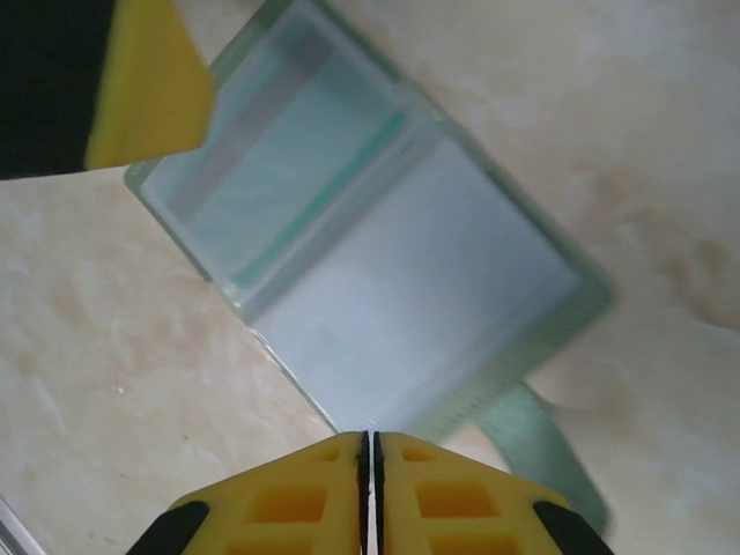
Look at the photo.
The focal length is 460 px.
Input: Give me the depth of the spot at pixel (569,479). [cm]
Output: about 15 centimetres
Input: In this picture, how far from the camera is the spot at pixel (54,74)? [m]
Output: about 0.07 metres
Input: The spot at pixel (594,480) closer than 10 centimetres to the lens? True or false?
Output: false
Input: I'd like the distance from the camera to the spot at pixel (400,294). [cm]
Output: about 15 centimetres
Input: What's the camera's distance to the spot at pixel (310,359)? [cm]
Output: about 17 centimetres
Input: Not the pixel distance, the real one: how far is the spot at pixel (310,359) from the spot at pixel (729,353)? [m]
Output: about 0.14 metres
